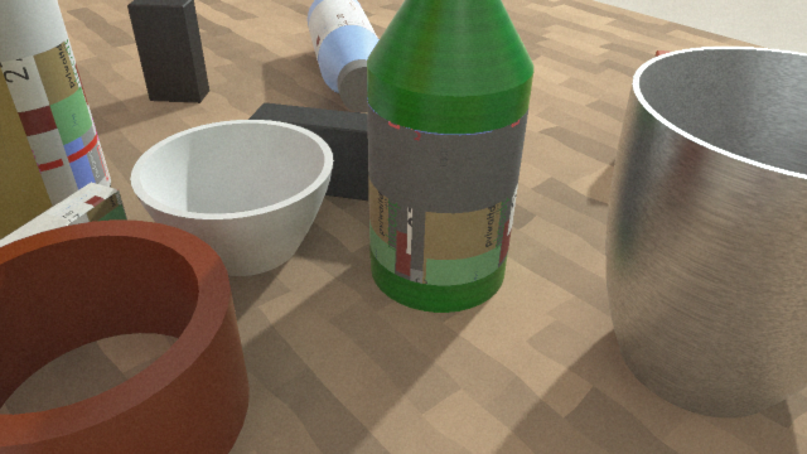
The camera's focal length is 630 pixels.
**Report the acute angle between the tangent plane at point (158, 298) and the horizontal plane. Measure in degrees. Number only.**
90

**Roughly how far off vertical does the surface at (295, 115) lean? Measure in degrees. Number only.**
90

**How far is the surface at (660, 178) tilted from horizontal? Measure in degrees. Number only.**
89

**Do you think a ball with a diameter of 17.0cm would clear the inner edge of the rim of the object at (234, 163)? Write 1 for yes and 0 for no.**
0

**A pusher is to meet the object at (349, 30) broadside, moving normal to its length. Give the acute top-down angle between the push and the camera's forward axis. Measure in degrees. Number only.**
78

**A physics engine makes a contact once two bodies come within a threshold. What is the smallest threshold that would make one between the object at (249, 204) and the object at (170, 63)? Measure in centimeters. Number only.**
12.3

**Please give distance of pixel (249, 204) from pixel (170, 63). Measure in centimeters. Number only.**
15.1

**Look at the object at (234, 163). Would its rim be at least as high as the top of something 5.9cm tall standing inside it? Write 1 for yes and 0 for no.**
0

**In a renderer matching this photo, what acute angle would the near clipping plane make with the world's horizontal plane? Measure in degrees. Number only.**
54

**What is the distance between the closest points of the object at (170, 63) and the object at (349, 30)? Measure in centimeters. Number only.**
7.5

